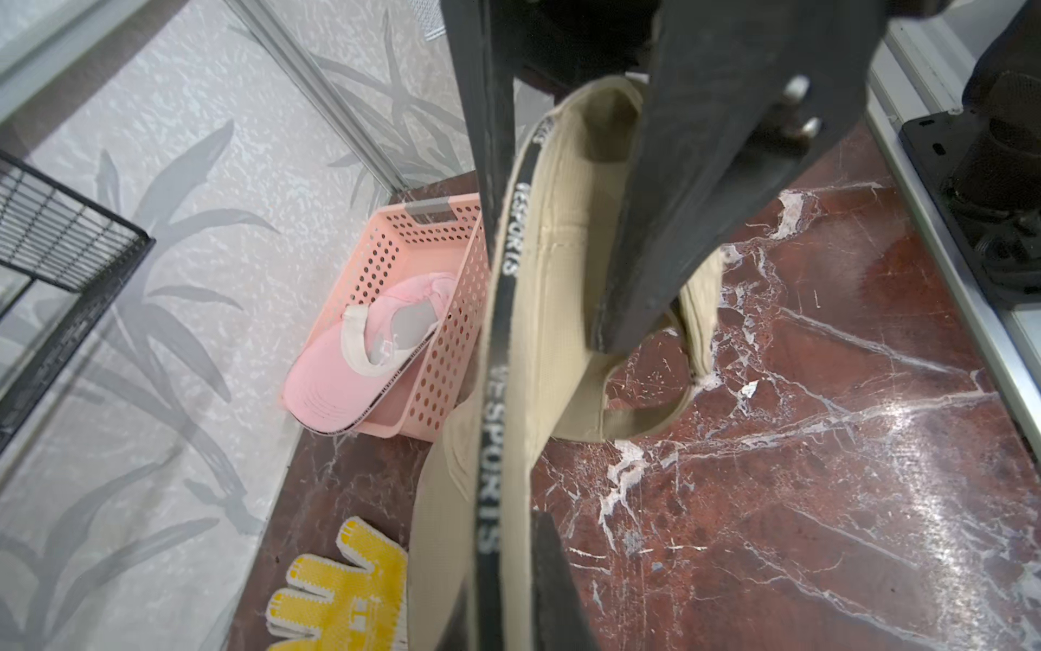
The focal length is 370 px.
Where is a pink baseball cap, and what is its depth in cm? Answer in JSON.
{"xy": [352, 362], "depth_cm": 44.2}
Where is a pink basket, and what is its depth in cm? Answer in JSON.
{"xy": [424, 236], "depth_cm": 56.5}
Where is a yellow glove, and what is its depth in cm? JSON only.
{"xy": [348, 606], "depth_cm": 35.7}
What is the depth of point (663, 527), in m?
0.297
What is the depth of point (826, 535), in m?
0.257
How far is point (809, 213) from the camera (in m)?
0.368
